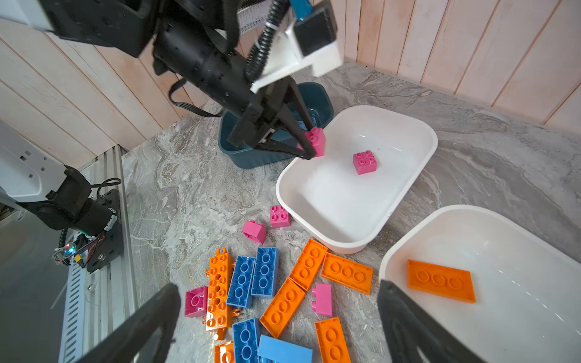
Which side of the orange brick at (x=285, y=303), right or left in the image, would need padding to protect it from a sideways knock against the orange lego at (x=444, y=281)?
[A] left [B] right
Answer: B
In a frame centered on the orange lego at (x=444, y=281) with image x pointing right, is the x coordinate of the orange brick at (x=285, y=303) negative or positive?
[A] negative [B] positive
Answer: A
